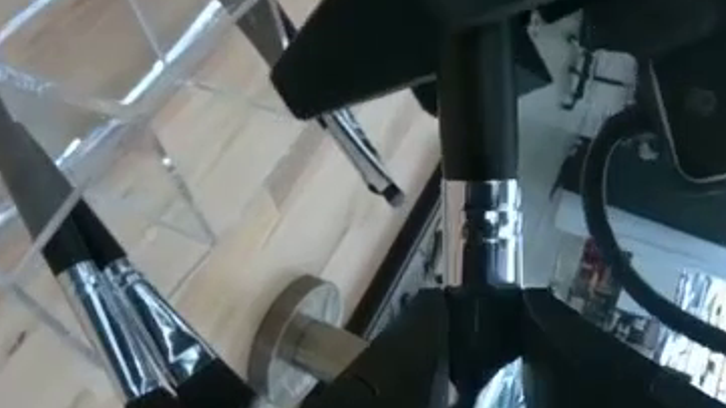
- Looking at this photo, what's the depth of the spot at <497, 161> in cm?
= 9.8
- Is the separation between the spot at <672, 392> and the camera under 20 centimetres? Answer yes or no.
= yes
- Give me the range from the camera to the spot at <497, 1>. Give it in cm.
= 9.3
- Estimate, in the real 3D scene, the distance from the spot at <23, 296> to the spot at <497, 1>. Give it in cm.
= 24.9
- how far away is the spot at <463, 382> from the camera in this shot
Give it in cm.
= 9.8
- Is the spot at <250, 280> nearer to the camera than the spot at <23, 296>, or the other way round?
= spot at <23, 296>
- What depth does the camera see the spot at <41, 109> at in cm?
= 25.9
